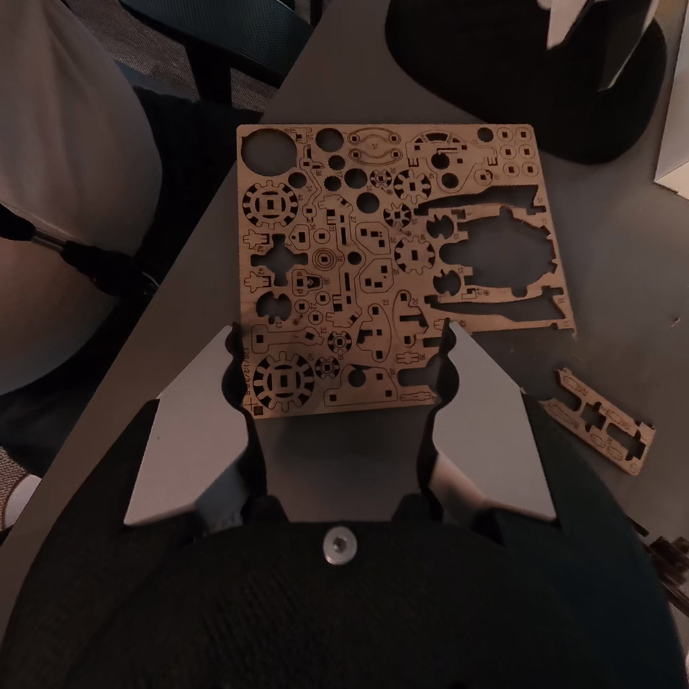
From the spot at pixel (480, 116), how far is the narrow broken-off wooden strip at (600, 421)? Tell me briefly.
202 millimetres or so.
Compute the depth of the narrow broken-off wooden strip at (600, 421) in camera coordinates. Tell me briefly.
The camera is 167 millimetres from the narrow broken-off wooden strip at (600, 421).
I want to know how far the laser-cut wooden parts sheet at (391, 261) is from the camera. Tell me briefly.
Looks like 161 millimetres.
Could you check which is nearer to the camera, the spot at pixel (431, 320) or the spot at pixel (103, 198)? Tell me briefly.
The spot at pixel (431, 320) is closer to the camera.
